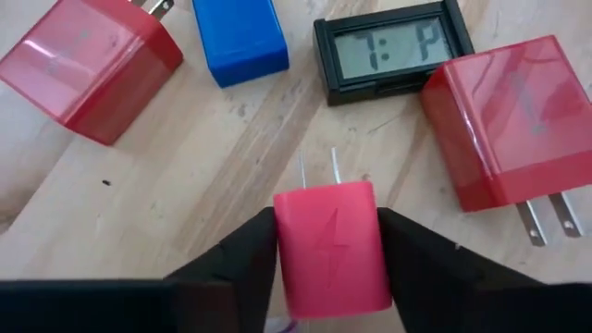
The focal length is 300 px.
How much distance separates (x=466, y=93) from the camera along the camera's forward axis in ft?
0.351

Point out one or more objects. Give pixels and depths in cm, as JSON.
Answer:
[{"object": "red plug adapter", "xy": [330, 245], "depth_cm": 9.0}, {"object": "black LCD clock", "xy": [393, 51], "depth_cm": 12.8}, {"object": "blue block", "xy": [240, 37], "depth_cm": 12.9}]

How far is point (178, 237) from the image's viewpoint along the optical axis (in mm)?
125

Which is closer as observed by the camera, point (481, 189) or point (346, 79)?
point (481, 189)

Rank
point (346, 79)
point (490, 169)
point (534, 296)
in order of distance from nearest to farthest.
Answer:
point (534, 296) < point (490, 169) < point (346, 79)

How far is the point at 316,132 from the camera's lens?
0.439ft

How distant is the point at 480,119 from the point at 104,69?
0.464 feet

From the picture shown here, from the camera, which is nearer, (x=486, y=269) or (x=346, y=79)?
(x=486, y=269)

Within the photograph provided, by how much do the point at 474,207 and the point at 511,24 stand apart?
0.324 feet

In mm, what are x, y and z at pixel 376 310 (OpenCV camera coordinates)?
(22, 40, 85)

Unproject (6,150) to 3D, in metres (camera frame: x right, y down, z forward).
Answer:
(-0.133, -0.009, 0.137)

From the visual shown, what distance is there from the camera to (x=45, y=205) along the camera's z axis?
0.426 ft

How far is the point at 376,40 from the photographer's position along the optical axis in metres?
0.130

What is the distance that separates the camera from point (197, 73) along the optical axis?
0.144 metres

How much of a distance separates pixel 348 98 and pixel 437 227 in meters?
0.065

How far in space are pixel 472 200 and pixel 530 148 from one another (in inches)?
1.01

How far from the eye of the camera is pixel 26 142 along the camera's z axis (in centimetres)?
13.8

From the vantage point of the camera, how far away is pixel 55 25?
0.120 meters
